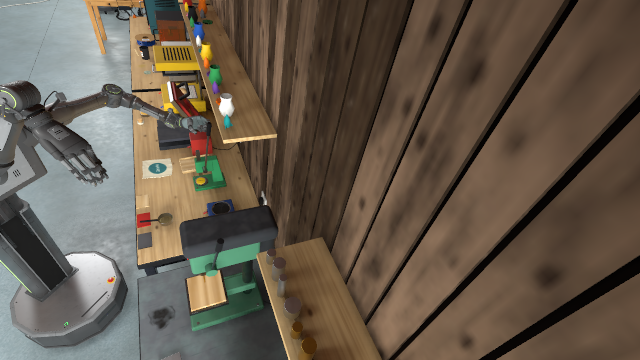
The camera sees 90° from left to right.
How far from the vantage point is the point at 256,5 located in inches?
56.37

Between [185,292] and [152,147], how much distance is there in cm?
119.4

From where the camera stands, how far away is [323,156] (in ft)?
3.380

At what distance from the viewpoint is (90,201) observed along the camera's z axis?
2.859 metres

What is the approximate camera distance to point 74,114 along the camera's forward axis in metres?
1.575

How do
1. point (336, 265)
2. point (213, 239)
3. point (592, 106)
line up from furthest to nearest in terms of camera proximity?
point (213, 239), point (336, 265), point (592, 106)

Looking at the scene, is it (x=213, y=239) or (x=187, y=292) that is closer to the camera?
(x=213, y=239)

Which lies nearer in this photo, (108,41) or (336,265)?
(336,265)

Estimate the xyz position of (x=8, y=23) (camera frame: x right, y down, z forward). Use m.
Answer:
(-4.822, -2.423, 4.929)

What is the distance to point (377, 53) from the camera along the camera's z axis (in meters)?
0.677

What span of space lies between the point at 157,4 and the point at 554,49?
404.1 centimetres

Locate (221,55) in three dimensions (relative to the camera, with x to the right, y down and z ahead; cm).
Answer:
(-59.3, -74.9, 191.6)

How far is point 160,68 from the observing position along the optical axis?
7.630ft

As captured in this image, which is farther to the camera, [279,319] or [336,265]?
[336,265]

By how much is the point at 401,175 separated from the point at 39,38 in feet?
20.784

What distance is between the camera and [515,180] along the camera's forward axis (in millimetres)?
440

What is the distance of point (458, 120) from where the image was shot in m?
0.512

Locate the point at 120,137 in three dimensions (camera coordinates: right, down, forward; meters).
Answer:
(-2.201, -0.469, 3.513)

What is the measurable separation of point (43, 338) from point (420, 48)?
251.9 centimetres

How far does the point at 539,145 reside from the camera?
40.3 centimetres

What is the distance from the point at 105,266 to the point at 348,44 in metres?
2.297

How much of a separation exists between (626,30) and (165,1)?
4.087 meters

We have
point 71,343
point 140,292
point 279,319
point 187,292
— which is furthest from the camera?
point 71,343
